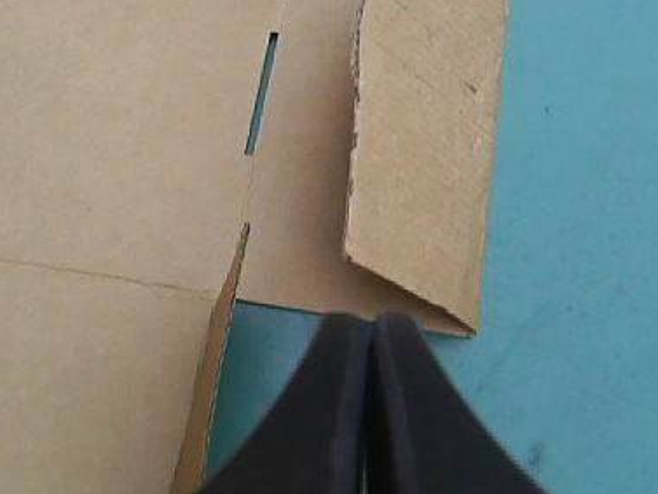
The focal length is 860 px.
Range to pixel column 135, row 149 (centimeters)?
Approximately 36.6cm.
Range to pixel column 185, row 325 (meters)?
Maybe 0.347m.
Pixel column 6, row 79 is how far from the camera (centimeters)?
Depth: 37.1cm.
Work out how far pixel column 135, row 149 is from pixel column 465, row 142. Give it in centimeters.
It comes to 13.9cm.
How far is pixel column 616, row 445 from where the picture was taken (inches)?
I'd estimate 13.4in.
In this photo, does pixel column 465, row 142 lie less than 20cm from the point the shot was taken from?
No.
